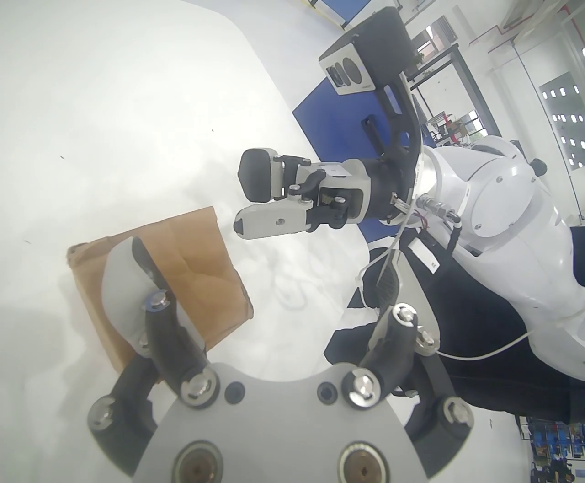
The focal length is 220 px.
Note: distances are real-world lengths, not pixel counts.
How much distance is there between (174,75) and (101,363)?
342 mm

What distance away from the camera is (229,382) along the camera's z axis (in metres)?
0.059

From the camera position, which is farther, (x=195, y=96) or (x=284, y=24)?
(x=284, y=24)

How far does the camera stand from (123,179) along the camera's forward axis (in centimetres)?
20.3

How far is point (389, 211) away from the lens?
0.202 meters

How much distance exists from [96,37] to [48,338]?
1.050ft

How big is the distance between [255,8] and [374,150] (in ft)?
8.897

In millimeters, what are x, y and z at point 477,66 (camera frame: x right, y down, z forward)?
(4607, -4167, 4688)

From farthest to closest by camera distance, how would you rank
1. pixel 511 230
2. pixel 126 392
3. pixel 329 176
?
pixel 511 230, pixel 329 176, pixel 126 392

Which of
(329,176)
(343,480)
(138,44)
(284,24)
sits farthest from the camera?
(284,24)

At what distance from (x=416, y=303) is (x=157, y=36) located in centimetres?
43.6

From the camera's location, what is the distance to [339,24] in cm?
387.5

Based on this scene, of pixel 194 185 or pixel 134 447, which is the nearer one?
pixel 134 447

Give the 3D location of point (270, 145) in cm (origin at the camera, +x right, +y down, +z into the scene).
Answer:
(-2.3, -16.4, 37.2)

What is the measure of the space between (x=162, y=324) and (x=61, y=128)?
0.764ft

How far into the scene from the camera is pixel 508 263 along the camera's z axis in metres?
0.220

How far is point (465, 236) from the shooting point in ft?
0.734

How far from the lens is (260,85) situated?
412 mm

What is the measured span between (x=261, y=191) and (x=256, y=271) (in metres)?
0.096

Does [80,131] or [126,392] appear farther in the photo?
[80,131]

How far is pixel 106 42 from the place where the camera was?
0.757ft

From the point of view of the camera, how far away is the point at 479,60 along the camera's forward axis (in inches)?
182.03

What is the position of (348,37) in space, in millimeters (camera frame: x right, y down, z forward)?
(39, -122, 123)
